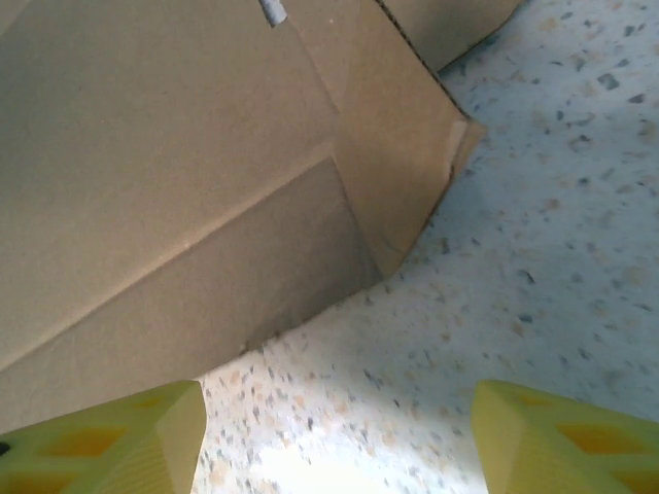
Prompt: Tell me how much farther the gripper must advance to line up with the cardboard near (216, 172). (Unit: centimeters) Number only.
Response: 7.4

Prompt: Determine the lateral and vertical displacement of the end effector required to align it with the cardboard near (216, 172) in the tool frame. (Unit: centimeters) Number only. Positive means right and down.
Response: (-4.3, -3.3)

